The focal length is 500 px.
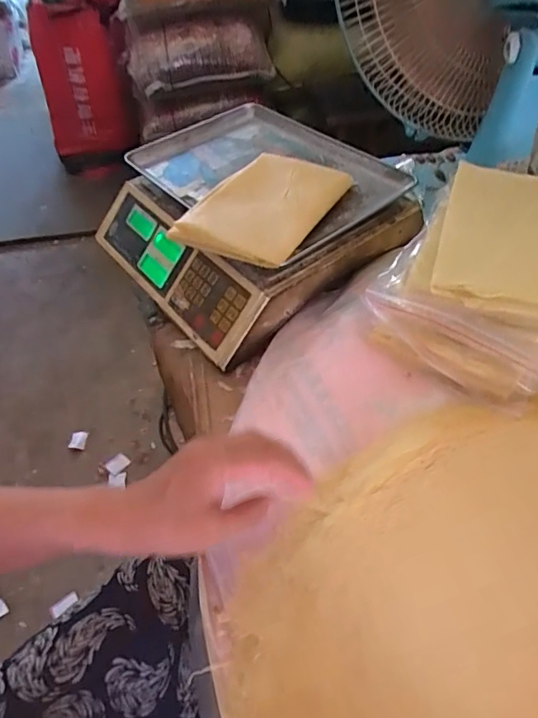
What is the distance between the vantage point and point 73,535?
314mm

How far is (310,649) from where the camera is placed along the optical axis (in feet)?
1.100

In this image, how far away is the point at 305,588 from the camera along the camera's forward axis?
1.177 ft

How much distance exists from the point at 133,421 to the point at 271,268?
2.187 feet

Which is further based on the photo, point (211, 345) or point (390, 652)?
point (211, 345)

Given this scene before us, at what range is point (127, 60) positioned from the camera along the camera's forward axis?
1.428 m

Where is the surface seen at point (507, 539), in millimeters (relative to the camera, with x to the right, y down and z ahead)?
(176, 133, 368)

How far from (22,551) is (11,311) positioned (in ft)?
3.776

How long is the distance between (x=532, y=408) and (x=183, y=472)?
1.063ft

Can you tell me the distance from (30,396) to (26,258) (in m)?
0.592

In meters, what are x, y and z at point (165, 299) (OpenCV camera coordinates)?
(-0.130, -0.075, 0.627)

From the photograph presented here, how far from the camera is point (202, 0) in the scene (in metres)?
1.394

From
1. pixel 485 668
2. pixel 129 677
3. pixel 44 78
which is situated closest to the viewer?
pixel 485 668

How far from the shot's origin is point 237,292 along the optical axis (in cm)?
56.2

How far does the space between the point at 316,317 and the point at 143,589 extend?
1.087 feet

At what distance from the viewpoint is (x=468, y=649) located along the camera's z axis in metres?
0.322

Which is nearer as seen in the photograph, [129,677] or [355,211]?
[129,677]

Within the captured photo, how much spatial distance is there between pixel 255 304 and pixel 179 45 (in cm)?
119.2

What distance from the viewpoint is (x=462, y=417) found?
45.9 cm

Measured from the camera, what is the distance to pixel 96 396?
107.0cm

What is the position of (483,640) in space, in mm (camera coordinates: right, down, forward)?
(141, 184, 327)

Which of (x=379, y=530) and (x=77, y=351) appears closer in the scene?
(x=379, y=530)

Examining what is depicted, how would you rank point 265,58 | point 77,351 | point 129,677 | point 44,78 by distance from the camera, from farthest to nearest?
point 44,78
point 265,58
point 77,351
point 129,677
